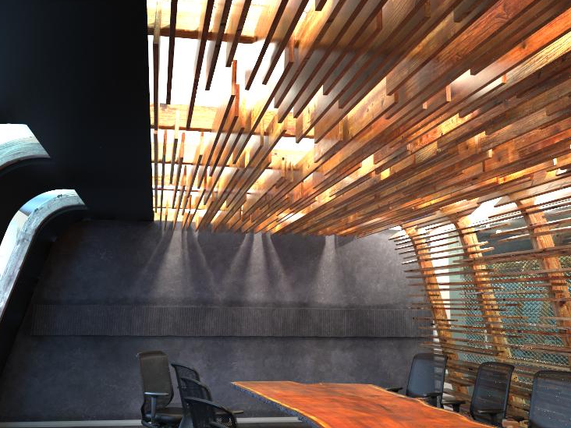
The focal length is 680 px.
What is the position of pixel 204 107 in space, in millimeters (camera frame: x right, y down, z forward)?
(-618, -811, 5194)

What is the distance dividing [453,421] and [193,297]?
18.9 feet

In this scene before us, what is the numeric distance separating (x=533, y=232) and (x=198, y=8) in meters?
4.97

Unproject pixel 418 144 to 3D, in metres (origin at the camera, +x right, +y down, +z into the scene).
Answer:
(0.96, -0.50, 4.90)

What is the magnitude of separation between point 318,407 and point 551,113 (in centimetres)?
420

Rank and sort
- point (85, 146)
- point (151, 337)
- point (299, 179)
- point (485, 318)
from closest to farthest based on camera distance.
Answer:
point (85, 146)
point (299, 179)
point (485, 318)
point (151, 337)

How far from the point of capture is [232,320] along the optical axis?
11299 mm

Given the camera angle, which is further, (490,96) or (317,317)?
(317,317)

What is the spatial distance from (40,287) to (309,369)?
174 inches

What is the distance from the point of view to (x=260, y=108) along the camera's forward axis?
403 cm

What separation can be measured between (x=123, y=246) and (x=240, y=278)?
1.94 m

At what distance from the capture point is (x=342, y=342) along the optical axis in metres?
11.6

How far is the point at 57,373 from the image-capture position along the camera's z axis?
10.8 m

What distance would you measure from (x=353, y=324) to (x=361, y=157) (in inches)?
264

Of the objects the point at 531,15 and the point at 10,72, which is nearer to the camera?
the point at 531,15

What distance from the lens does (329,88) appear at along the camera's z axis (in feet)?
11.6

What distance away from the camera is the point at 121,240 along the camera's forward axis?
439 inches

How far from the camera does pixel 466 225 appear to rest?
8.48 m

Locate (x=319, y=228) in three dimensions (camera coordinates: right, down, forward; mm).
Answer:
(516, 214, 10454)

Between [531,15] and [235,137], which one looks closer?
[531,15]

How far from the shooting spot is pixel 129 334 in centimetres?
1099

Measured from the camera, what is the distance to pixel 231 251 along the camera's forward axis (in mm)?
11442

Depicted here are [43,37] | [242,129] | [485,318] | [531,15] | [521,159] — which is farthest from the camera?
[485,318]
